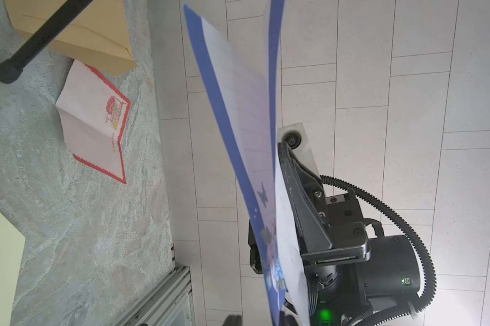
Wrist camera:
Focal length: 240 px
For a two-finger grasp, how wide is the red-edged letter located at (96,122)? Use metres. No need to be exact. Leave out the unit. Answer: 0.12
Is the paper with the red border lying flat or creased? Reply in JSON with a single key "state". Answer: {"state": "creased"}
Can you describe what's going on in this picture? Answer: A black robotic device with a ribbed hose appears to be holding a blue-edged sheet or folder, seen nearly edge-on above a pale tiled floor. To the left is a grey marbled surface with a red-bordered piece of paper and a tan item on it.
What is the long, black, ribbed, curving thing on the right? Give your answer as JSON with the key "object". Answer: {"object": "corrugated hose or cable sleeve"}
